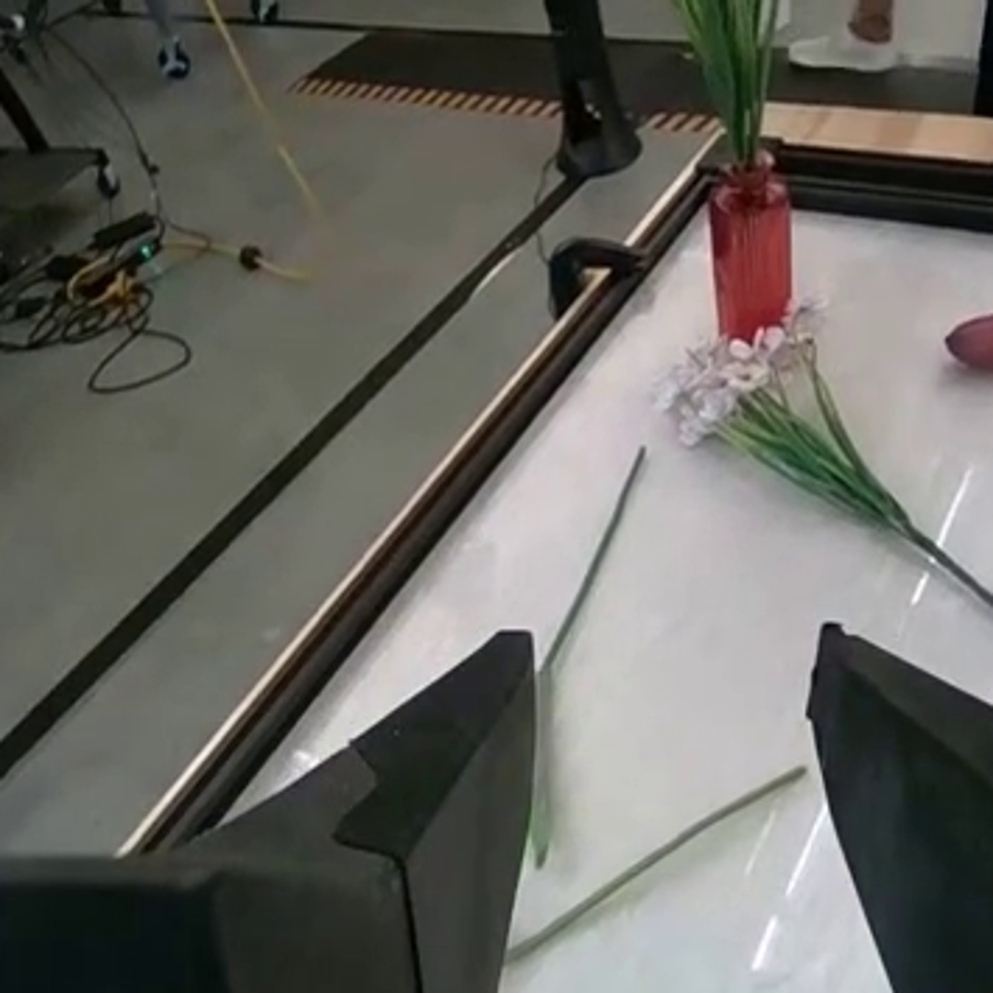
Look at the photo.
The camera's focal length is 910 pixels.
Q: How do I reposition the tool tip sideways and up or down so it's aimed at the green stem at [560, 924]?
A: left by 1.0 in and down by 10.0 in
Q: How much more must the gripper move forward for its fingers to be level with the green stem at [560, 924]?
A: 8.6 in
